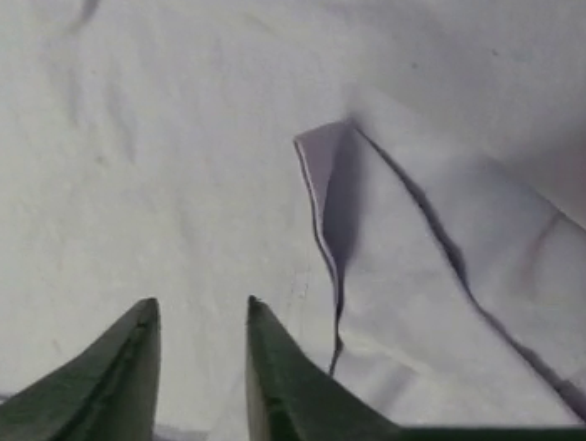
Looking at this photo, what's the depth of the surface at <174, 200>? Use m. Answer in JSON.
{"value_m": 0.259}
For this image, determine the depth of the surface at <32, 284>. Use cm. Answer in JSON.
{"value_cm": 34.6}
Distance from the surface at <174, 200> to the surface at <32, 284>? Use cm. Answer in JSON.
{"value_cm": 13.6}
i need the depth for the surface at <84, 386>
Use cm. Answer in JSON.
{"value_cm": 9.0}
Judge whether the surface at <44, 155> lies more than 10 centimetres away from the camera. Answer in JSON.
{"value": true}
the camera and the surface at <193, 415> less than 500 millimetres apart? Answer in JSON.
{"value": true}
